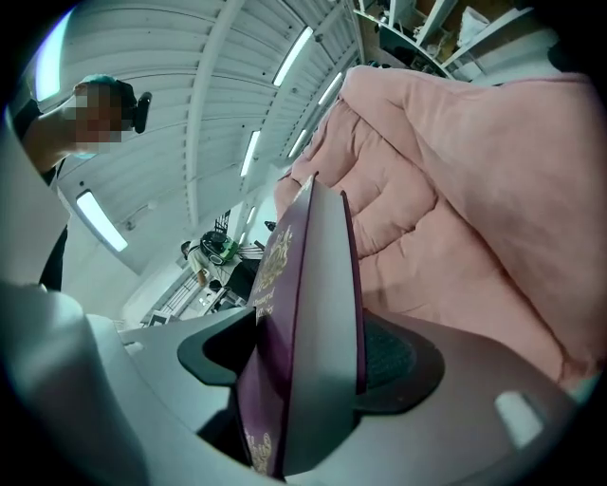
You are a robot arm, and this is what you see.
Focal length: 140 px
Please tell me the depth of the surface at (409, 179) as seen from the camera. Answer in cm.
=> 29.4
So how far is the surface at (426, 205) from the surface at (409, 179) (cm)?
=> 7.6
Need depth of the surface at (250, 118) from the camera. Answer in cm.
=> 244.6
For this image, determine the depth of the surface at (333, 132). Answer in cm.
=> 41.3
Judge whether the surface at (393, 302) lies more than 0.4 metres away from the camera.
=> no
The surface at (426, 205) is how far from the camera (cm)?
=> 26.8
